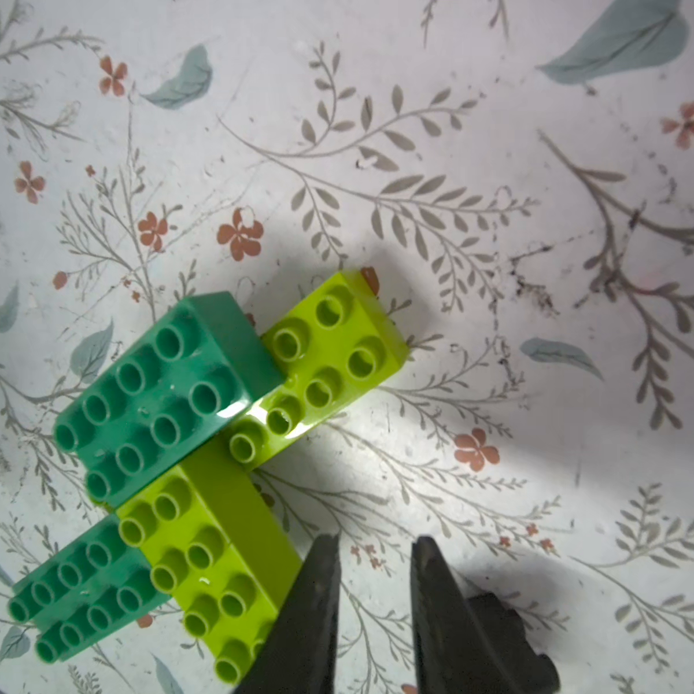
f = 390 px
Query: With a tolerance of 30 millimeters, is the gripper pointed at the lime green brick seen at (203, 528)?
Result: no
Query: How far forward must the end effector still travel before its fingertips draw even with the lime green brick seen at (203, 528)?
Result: approximately 14 millimeters
